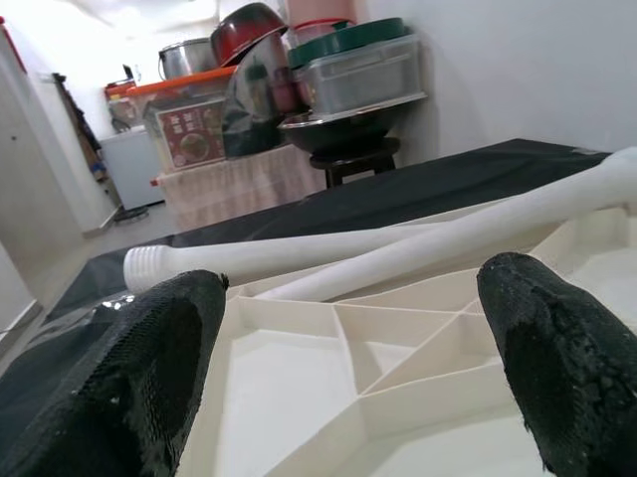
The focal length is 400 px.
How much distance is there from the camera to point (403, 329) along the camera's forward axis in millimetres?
287

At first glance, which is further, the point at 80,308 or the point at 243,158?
the point at 243,158

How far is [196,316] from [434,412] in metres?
0.175

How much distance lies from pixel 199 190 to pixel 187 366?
128.0cm

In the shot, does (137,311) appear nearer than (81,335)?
Yes

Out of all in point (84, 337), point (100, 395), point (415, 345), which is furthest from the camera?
point (84, 337)

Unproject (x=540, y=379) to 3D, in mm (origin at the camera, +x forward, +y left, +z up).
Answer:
(75, -41, -26)

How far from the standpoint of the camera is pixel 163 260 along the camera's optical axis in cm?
36.4

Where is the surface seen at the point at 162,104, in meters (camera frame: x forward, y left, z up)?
(1.232, 0.482, 0.401)

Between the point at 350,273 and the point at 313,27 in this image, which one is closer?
the point at 350,273

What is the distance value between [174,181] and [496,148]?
36.80 inches

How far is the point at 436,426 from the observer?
0.211 m

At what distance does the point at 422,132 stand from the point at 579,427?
3.582ft

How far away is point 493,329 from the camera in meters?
0.094

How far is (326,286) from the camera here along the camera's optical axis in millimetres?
332

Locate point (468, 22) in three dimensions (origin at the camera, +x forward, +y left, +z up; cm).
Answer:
(81.9, -29.8, 43.4)

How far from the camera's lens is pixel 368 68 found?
3.151ft

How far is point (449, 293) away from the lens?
30.9cm

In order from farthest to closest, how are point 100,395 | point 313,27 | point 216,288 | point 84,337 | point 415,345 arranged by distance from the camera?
point 313,27 → point 84,337 → point 415,345 → point 216,288 → point 100,395

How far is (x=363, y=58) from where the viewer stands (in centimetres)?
95.0

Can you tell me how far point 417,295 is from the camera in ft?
1.020

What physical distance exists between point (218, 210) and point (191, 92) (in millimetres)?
371
